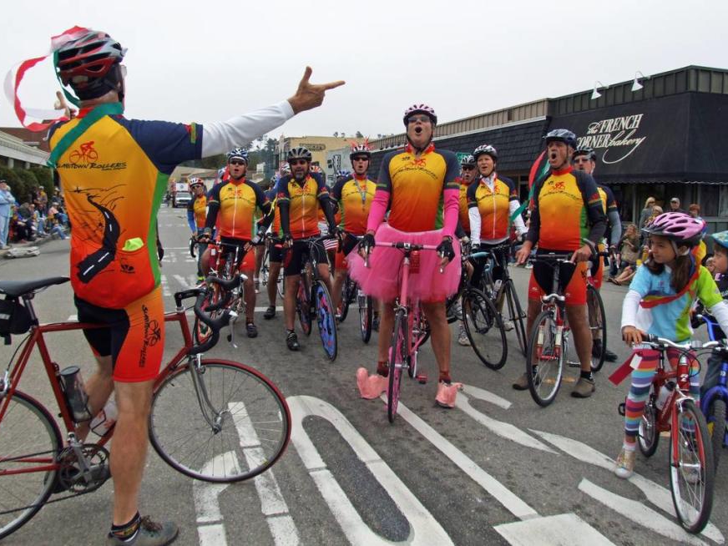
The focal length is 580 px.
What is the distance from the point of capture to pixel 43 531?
2942 mm

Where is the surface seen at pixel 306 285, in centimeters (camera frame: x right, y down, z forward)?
(-66, 15, 668)

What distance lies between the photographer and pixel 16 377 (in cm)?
281

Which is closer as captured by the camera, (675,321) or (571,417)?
(675,321)

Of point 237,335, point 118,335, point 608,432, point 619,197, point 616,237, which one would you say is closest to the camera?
point 118,335

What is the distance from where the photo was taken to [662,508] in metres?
3.20

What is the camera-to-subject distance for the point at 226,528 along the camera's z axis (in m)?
2.96

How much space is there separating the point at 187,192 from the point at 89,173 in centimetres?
5649

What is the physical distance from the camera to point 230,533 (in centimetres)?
292

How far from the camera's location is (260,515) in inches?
121

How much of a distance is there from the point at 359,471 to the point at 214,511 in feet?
2.94

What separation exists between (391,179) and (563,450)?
2.44m

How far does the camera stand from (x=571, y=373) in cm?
571

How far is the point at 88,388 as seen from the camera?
3.01m

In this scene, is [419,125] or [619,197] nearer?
[419,125]

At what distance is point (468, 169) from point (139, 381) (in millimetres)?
6243

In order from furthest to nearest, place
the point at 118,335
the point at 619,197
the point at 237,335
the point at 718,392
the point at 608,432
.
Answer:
the point at 619,197 > the point at 237,335 > the point at 608,432 > the point at 718,392 > the point at 118,335

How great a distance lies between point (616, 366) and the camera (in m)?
5.95

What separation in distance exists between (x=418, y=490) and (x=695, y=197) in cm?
1469

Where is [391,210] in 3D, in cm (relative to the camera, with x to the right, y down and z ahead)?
(23, -53, 495)

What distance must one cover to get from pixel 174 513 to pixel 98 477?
439 millimetres

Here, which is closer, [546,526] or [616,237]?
[546,526]

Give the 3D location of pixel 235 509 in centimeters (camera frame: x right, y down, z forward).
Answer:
(-69, 128, 314)
